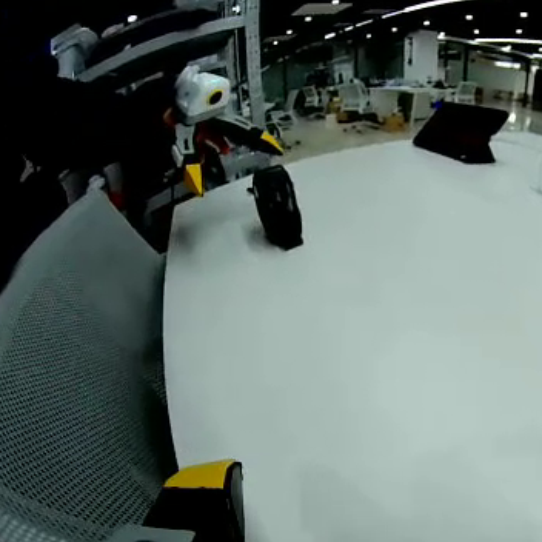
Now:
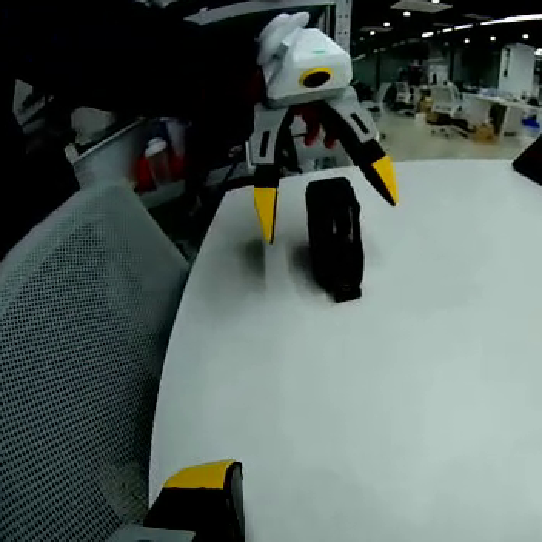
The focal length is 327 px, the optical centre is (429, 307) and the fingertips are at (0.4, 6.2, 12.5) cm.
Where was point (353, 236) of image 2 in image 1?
[292, 205]
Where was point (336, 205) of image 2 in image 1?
[277, 182]
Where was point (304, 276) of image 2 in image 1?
[259, 243]
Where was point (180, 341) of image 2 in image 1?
[172, 331]
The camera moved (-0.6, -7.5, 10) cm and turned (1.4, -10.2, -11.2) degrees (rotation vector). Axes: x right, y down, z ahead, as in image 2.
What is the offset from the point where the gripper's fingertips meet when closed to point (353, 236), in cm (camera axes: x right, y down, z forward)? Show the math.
Match in image 1: (292, 205)
Lens distortion: too large to triangulate
Depth: about 27.0 cm
Right of the camera: about -6.5 cm
Down from the camera: about -6.1 cm
Offset = (right, down, depth) - fingertips = (-6.5, -6.1, 27.0) - (0.4, 6.2, 12.5) = (-6.9, -12.3, 14.5) cm
Between the fingers? no
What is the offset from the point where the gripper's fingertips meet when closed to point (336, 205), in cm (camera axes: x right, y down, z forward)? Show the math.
Match in image 1: (277, 182)
Lens distortion: too large to triangulate
Depth: about 26.1 cm
Right of the camera: about -7.9 cm
Down from the camera: about -8.7 cm
Offset = (right, down, depth) - fingertips = (-7.9, -8.7, 26.1) - (0.4, 6.2, 12.5) = (-8.3, -14.9, 13.6) cm
Between the fingers? no
